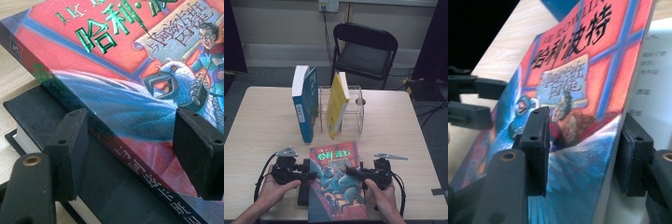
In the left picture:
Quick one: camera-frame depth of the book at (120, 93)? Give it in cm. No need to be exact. 10 centimetres
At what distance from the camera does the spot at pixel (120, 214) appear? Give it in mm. 98 millimetres
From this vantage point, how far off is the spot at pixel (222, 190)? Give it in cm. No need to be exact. 7 centimetres
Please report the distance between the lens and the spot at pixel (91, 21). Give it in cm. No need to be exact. 12 centimetres
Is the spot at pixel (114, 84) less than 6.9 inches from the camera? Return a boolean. True
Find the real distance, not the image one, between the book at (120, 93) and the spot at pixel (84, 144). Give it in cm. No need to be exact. 3 centimetres
